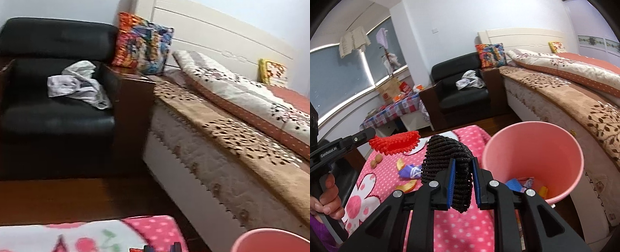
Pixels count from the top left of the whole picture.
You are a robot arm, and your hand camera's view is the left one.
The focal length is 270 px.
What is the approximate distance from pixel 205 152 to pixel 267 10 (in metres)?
1.93

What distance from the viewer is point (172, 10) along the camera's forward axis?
178.5 cm

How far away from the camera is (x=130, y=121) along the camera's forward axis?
1301 mm

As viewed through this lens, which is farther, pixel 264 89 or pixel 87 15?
pixel 264 89

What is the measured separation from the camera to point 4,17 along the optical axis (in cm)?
145.0

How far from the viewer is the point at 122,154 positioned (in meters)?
1.35

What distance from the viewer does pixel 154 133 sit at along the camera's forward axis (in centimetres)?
134.1

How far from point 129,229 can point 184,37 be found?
5.712ft

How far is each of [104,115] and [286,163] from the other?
2.722 ft

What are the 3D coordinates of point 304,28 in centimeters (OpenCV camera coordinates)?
(159.2, -115.7, 245.6)

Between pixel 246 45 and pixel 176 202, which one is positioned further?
pixel 246 45

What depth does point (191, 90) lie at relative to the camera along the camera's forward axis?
4.918ft

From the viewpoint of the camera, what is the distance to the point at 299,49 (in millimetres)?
2523

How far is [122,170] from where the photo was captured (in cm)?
138.9

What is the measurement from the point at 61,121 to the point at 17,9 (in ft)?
3.15

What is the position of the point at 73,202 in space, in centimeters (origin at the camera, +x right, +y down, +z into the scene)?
(-37.7, 33.6, 114.0)

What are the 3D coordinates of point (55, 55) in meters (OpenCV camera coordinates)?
(-0.585, -0.445, 1.486)

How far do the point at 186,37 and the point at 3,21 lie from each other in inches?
50.23

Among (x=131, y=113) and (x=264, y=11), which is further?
(x=264, y=11)

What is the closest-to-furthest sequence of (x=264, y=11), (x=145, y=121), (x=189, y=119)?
(x=189, y=119)
(x=145, y=121)
(x=264, y=11)

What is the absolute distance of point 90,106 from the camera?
4.213 ft

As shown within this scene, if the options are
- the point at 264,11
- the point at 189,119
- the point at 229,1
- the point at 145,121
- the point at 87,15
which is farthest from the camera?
the point at 264,11

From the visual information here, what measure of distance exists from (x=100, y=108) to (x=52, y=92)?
0.27 metres
